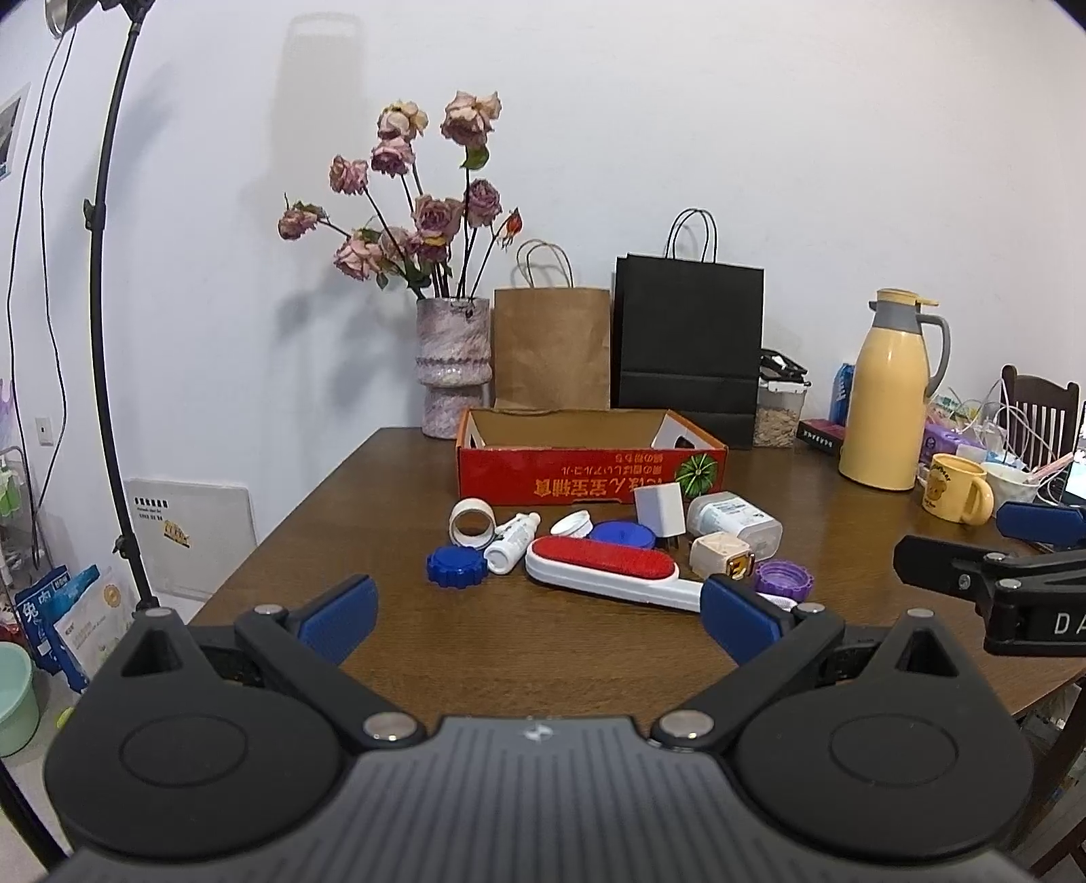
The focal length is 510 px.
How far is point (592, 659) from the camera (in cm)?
33.4
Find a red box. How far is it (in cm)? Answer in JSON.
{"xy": [590, 475], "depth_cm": 58.9}
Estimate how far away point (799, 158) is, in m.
0.819
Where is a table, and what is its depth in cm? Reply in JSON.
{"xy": [379, 502], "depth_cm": 58.8}
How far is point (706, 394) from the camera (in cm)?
84.4
